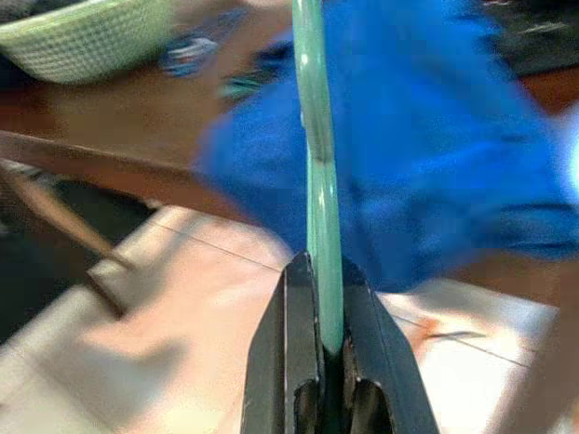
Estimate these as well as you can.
The surface at [296, 273] has a depth from the camera of 8.7cm.
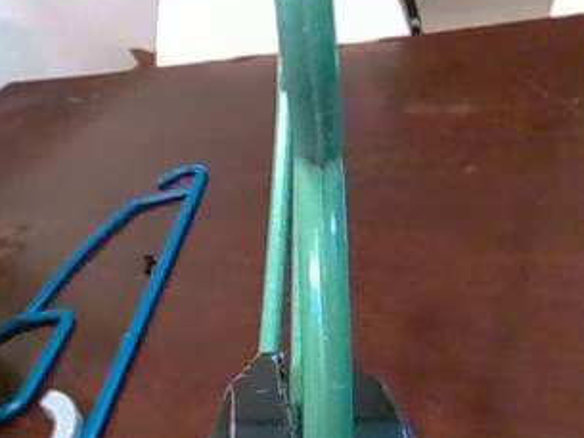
The surface at [309, 81] has a depth from the camera of 6.8cm.
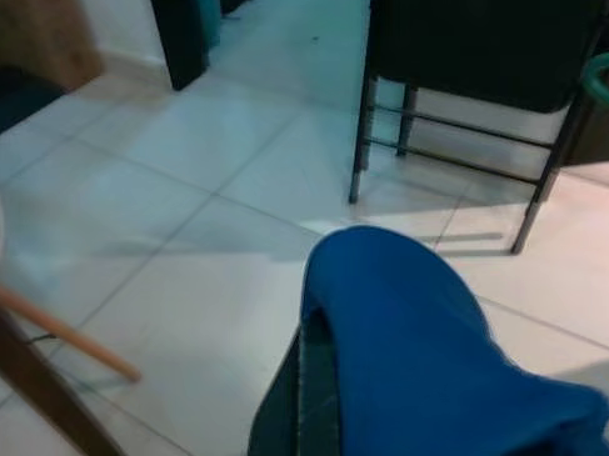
The surface at [25, 351] has a depth from the camera of 53.2cm.
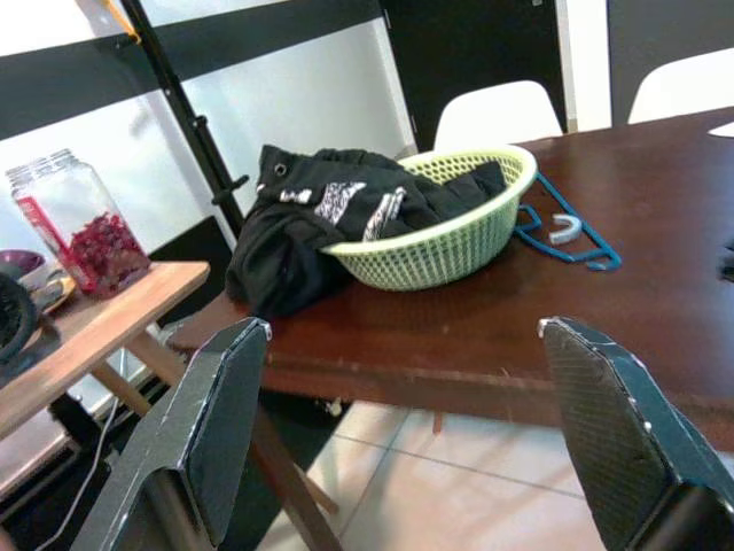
The surface at [336, 215] has a depth from the camera of 52.1cm.
